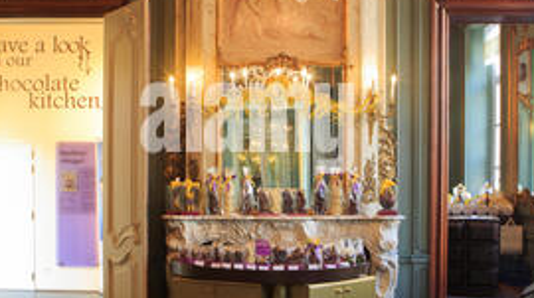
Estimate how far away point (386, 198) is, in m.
5.742
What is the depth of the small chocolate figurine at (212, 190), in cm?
570.7
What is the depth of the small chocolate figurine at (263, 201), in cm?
578.1
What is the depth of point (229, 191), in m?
5.777
